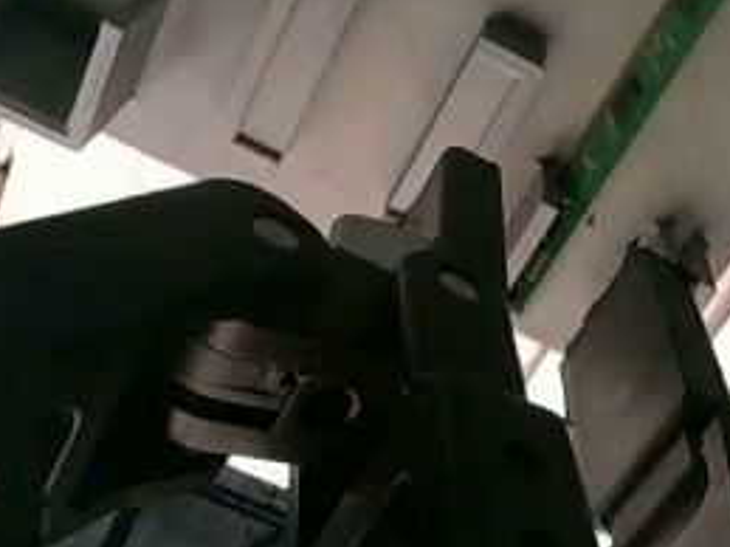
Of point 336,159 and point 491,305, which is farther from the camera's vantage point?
point 336,159

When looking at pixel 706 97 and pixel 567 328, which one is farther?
pixel 567 328

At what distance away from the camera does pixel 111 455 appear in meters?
0.102

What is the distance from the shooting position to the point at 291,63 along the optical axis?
0.907 feet

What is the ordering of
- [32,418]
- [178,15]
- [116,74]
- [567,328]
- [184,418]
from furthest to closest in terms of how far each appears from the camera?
[567,328] → [178,15] → [116,74] → [184,418] → [32,418]

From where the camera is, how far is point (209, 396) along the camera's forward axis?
110 millimetres

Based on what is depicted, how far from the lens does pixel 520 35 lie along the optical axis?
0.273m

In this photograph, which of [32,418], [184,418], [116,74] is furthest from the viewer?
[116,74]

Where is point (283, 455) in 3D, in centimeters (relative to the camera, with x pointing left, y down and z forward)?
(0.8, 1.8, 11.3)

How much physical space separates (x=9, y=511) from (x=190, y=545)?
4.792 ft

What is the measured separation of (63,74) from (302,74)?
56mm

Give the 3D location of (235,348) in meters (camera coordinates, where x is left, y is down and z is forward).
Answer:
(0.012, 0.007, 0.107)

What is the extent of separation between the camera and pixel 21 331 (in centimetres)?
8.8

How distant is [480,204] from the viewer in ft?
0.473

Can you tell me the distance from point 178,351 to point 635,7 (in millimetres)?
194

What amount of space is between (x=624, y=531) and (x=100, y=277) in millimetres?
67

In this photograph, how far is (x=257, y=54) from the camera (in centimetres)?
27.4

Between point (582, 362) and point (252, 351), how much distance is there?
0.064m

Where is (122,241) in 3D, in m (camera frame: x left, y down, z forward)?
(0.022, -0.003, 0.104)

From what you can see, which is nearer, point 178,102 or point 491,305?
point 491,305

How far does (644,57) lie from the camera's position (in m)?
0.266

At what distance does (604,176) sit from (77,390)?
19.7 centimetres

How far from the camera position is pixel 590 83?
0.908 feet
